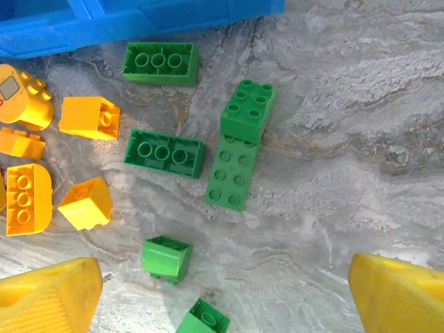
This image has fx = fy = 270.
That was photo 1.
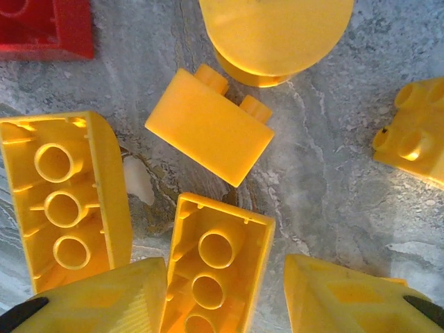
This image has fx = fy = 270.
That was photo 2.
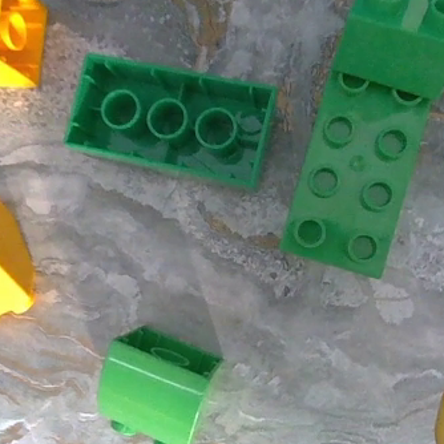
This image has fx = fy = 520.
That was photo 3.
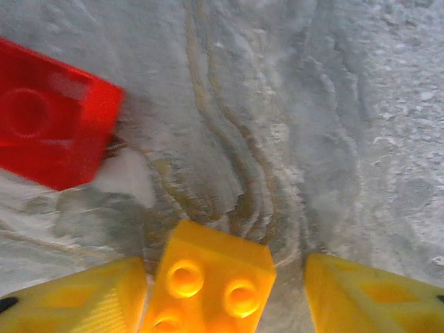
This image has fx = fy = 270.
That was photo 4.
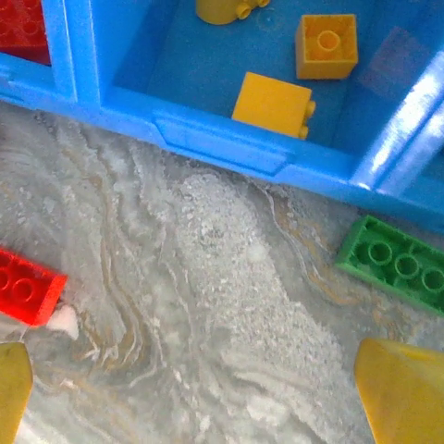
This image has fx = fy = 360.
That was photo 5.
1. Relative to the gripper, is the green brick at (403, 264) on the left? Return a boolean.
False
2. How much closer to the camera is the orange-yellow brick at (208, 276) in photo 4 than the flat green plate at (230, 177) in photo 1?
6 inches.
